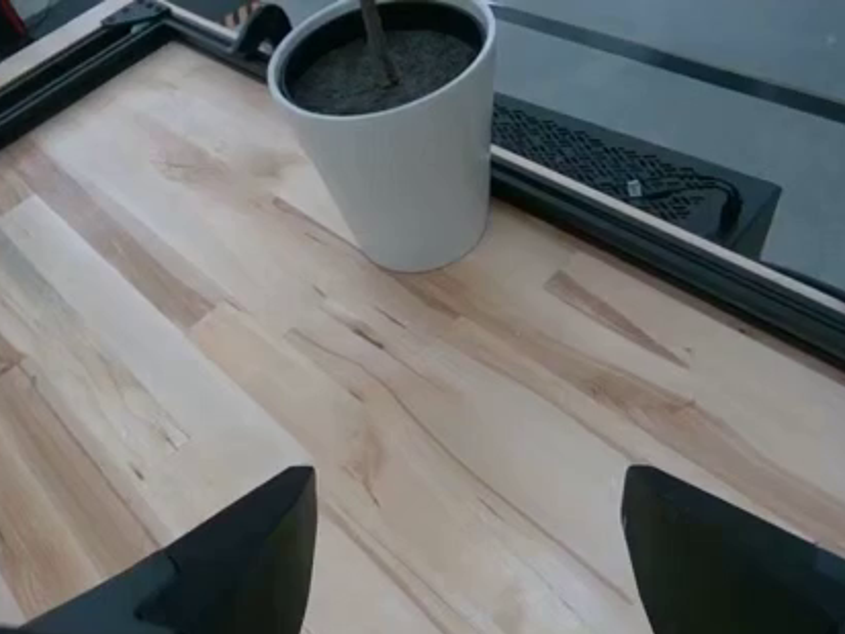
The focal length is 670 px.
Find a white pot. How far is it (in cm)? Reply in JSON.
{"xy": [402, 156], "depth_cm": 36.7}
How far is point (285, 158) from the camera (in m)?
0.573
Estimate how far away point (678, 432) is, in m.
0.361
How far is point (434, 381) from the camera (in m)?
0.410
